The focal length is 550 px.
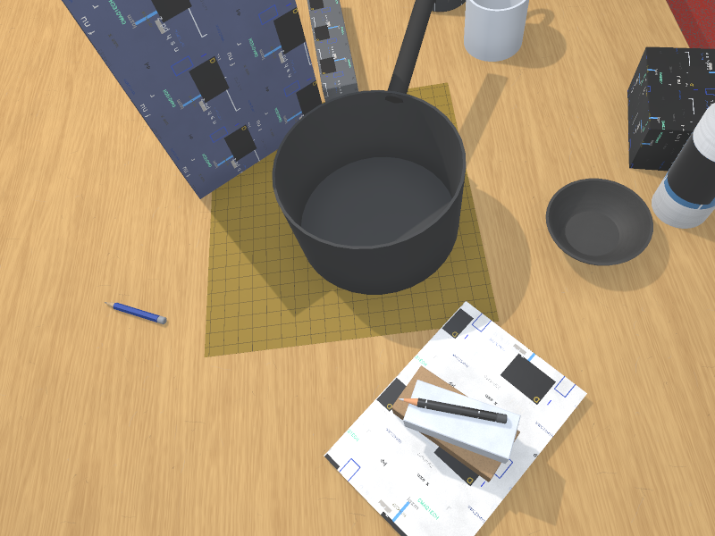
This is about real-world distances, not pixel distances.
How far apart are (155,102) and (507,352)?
0.447 meters

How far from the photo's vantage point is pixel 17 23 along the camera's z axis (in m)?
0.931

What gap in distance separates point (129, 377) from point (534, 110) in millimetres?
592

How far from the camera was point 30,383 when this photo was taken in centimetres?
62.8

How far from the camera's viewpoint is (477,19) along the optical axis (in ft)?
2.321

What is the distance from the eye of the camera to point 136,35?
0.509 m

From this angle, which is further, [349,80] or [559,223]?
[349,80]

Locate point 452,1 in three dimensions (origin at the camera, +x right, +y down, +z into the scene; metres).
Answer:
(0.137, -0.385, 0.791)

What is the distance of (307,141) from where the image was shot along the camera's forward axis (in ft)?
2.060

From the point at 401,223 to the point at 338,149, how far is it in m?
0.122

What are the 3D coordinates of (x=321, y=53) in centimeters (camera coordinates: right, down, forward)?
(-5.0, -29.6, 75.4)

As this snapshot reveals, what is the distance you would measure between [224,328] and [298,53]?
0.331 metres

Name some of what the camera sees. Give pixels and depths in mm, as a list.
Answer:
- book [424,470]: 522 mm
- box [461,426]: 478 mm
- bowl [599,221]: 622 mm
- pencil [138,313]: 642 mm

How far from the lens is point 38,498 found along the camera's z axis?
56.8 centimetres

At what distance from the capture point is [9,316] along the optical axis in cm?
67.2

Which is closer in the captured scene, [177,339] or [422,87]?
[177,339]

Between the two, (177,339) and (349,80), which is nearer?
(177,339)

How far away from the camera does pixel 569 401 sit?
53.3 centimetres
